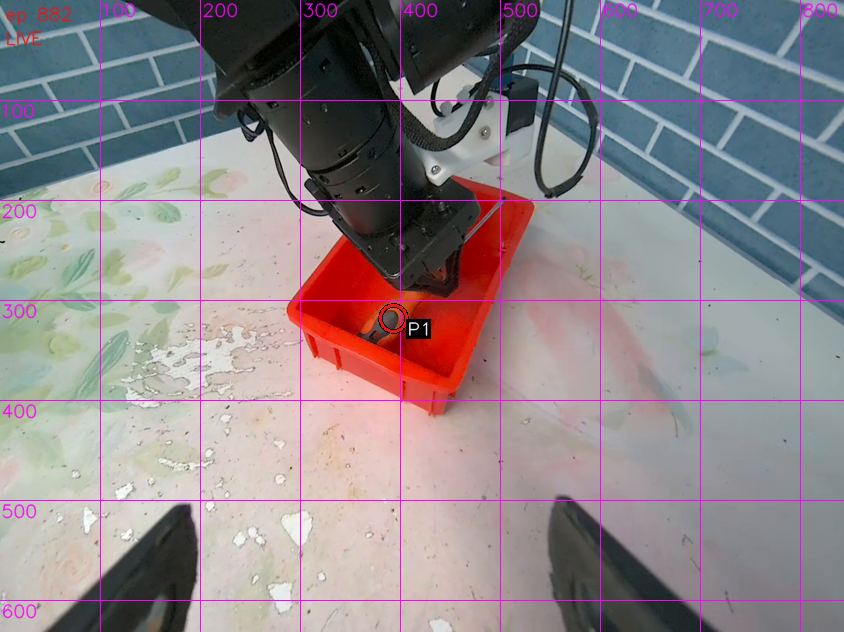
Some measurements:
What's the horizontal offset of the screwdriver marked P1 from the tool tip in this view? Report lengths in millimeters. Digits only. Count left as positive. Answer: -28
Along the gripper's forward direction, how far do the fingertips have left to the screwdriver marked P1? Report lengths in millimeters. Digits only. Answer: 230
